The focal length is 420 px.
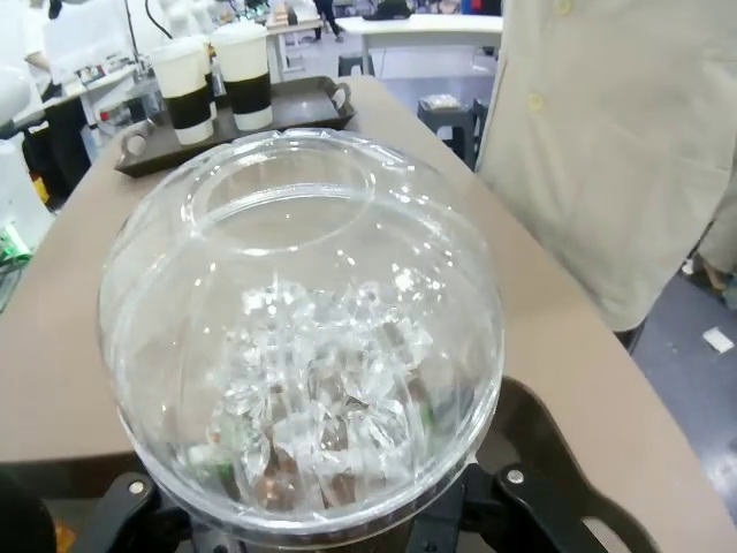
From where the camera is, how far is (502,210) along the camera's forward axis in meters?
0.391

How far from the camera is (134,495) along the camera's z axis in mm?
66

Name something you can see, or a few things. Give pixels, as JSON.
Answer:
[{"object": "clear dome-lidded cup", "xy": [302, 334]}]

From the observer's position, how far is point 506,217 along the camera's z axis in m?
0.381

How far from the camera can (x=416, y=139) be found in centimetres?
56.9

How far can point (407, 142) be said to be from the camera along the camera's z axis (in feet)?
1.847

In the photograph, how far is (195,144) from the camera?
570mm

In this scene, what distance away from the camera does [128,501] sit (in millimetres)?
65
